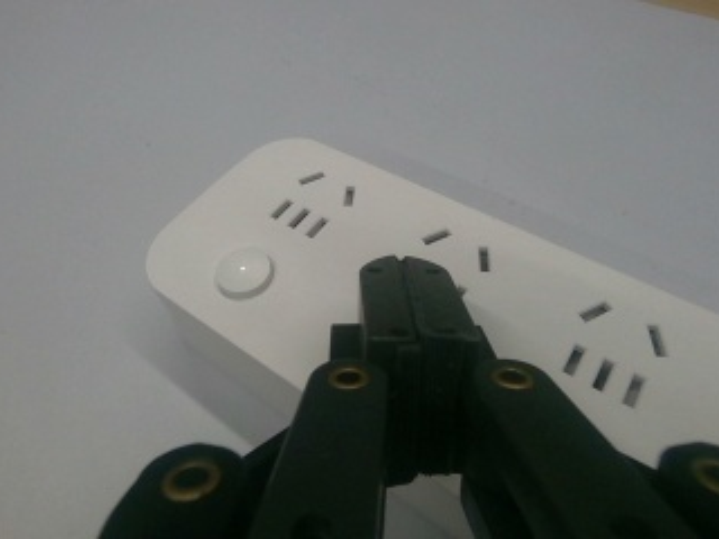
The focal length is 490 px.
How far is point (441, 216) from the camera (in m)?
0.13
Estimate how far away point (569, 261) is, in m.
0.12
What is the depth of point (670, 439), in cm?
9.7
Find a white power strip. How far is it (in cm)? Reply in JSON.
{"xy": [675, 376], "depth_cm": 10.4}
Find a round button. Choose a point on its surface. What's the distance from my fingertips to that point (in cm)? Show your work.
Where the fingertips would meet: at (384, 297), depth ~ 11.2 cm
Round button: at (246, 268), depth ~ 12.6 cm
Ahead = object depth - fingertip depth = 12.6 - 11.2 = 1.4 cm
Right of the fingertips ~ -3.4 cm
Down from the fingertips ~ -0.7 cm
Total distance = sqrt(ahead**2 + right**2 + down**2) = sqrt(1.4**2 + (-3.4)**2 + (-0.7)**2) = 3.7 cm
